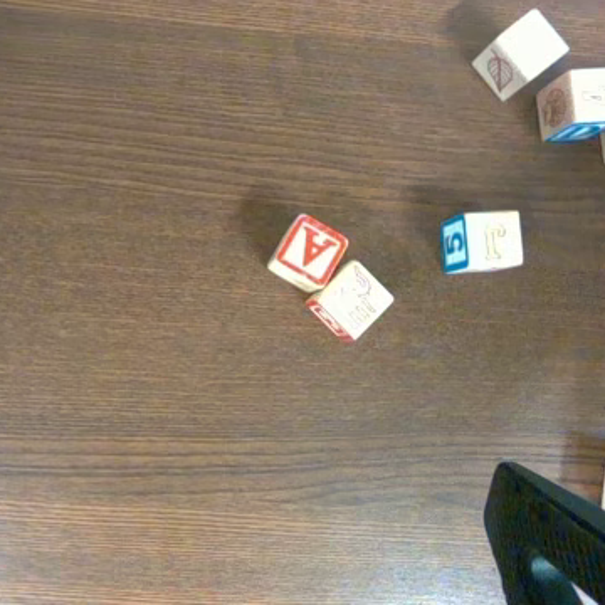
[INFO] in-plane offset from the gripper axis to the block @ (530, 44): right 6.8 inches, then up 2.7 inches
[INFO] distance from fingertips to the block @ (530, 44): 12.7 inches
